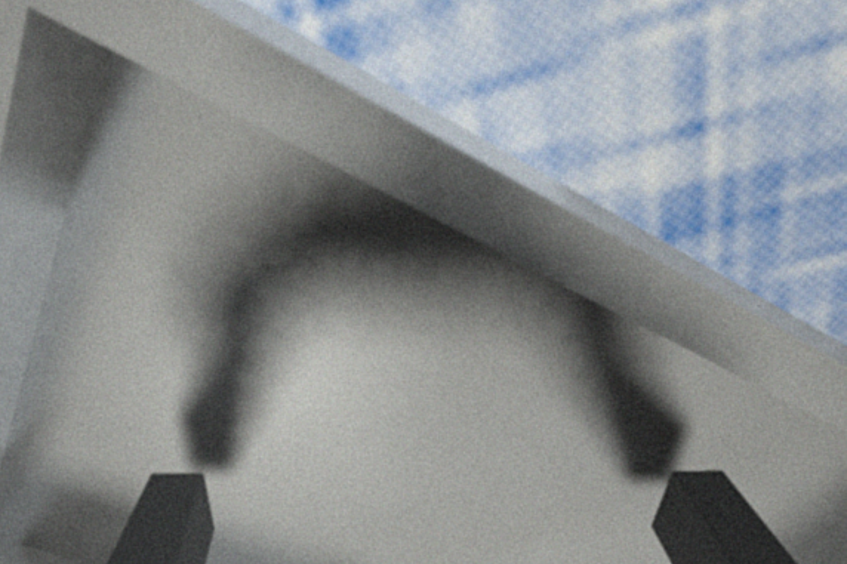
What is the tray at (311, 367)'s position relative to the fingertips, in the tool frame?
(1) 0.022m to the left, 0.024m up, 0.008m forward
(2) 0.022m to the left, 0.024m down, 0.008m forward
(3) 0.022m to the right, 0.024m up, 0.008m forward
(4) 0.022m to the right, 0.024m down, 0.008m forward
(1)

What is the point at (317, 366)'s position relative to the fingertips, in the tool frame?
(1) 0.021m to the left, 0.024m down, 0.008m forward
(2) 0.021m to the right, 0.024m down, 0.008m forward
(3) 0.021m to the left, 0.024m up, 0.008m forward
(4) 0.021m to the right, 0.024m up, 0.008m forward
(3)

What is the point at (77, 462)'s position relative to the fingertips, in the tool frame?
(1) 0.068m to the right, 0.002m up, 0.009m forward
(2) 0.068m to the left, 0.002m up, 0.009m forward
(2)

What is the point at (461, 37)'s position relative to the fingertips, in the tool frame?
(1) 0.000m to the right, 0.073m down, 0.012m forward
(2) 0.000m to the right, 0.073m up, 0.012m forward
(2)

